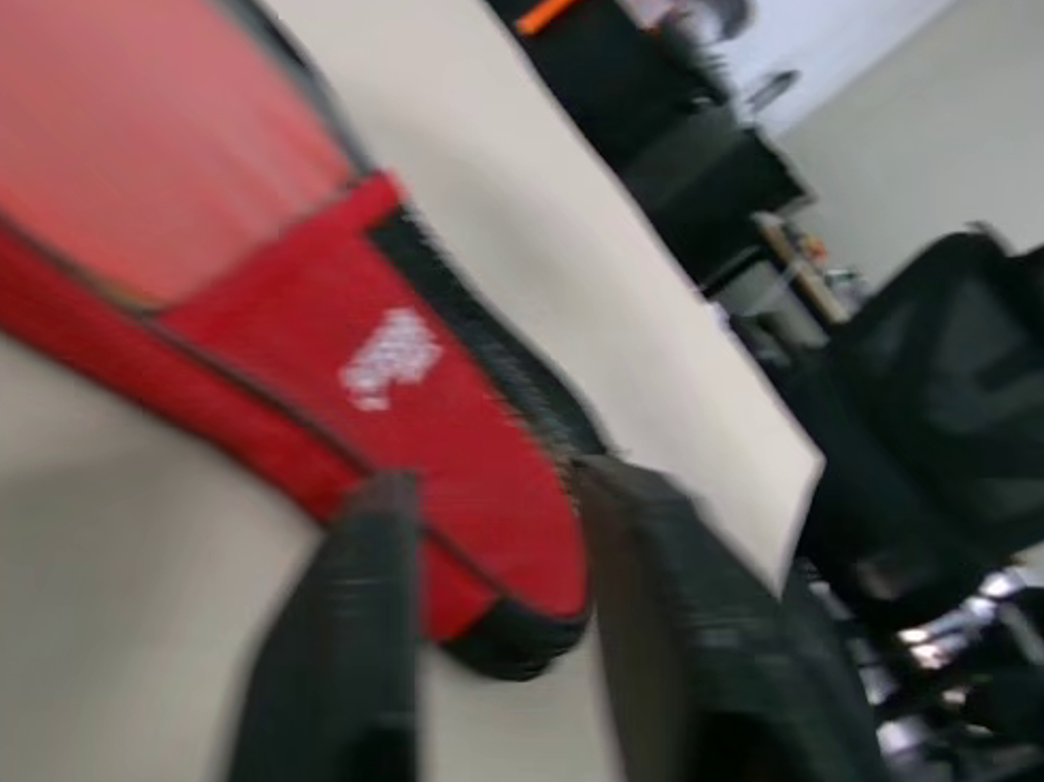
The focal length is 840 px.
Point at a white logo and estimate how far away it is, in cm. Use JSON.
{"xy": [402, 349], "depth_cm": 20.4}
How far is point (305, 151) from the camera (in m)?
0.239
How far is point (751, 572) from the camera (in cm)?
7.6
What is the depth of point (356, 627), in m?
0.068
